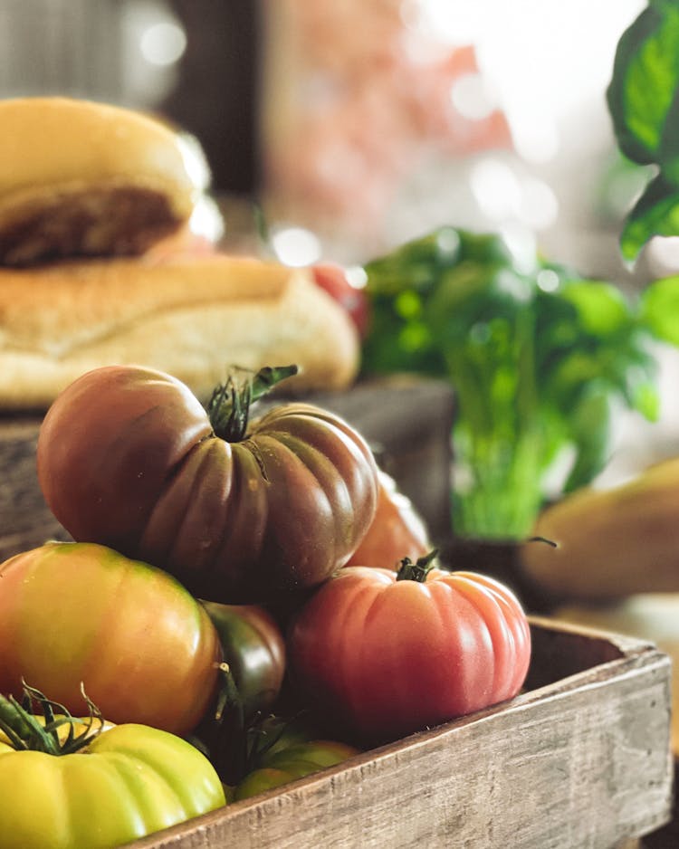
Which is bigger in real life, the tomato stem @ (242, 398) or the tomato @ (205, 482)?
tomato
What's the camera's distance to the tomato stem @ (242, 398) (mm)? Just the number.
496
